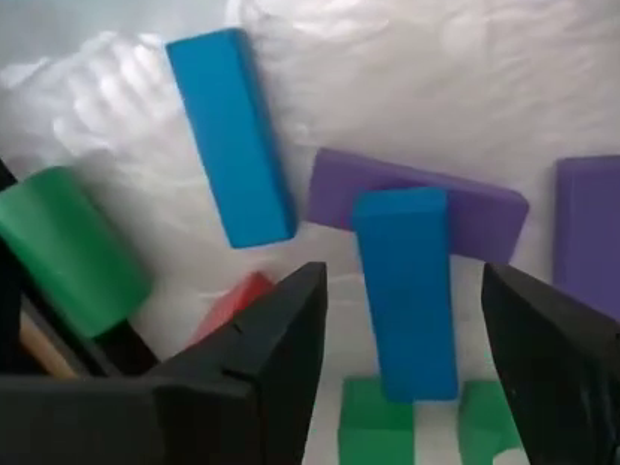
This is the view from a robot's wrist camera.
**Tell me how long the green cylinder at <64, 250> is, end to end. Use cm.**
6.2 centimeters.

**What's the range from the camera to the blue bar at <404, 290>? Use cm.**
16.5 centimeters.

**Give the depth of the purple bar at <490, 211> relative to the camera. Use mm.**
169 millimeters.

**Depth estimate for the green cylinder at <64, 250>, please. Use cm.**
17.5 centimeters.

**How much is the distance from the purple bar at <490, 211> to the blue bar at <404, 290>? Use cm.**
4.1 centimeters.

